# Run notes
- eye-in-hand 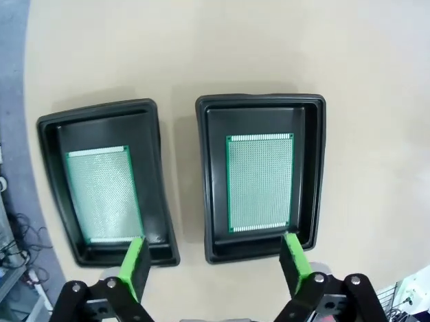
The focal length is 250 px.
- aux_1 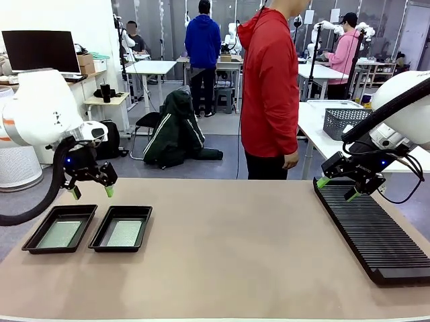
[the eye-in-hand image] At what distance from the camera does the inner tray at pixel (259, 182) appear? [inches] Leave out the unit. 11.3
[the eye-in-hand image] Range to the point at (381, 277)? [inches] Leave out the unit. 14.4
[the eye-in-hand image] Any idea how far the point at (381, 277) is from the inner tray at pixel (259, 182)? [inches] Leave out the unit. 13.6
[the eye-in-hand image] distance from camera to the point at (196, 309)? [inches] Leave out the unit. 12.9
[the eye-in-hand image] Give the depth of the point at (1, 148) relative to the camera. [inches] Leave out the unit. 40.1
